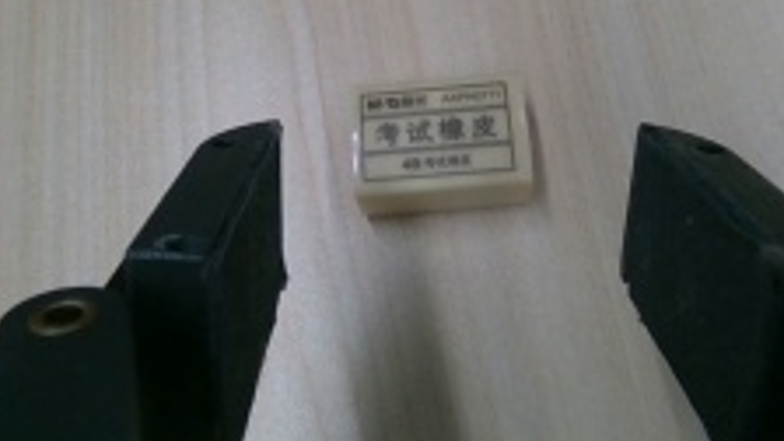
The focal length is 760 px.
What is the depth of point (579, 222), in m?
0.142
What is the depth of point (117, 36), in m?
0.171
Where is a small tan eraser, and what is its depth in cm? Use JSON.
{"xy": [439, 138], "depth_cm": 13.8}
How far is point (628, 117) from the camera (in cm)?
14.9
